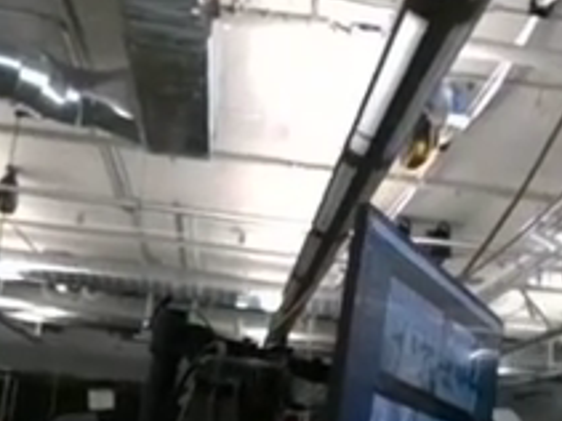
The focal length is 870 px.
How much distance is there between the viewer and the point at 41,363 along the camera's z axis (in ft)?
14.695

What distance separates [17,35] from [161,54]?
0.639 metres

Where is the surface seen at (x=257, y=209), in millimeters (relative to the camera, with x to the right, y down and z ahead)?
(-124, 1, 4523)

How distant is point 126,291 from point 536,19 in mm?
2631

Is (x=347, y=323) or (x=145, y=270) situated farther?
(x=145, y=270)

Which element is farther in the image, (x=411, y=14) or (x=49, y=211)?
(x=49, y=211)

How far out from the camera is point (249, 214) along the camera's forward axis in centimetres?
458.7

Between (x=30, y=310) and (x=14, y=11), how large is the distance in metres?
1.877

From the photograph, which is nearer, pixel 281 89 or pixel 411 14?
pixel 411 14

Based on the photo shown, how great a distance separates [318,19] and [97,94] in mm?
946

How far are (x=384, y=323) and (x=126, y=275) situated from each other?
147.04 inches

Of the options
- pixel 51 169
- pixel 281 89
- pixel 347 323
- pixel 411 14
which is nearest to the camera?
pixel 347 323

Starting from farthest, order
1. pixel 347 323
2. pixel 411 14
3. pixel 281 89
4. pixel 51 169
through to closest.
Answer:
pixel 51 169
pixel 281 89
pixel 411 14
pixel 347 323

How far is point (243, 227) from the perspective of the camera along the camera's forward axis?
4.615 metres

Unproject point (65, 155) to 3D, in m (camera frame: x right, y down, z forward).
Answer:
(-1.049, -0.257, 4.271)

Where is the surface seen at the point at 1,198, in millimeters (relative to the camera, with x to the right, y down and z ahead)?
(-1428, -54, 4461)

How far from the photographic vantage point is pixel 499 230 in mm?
4350

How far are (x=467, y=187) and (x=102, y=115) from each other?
1.755 metres

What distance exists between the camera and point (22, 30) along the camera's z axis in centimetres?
323.6

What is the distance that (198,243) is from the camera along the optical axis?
183.92 inches

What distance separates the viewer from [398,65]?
2131 mm

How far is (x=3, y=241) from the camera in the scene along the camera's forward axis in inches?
180.31

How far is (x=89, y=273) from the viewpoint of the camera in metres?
4.578
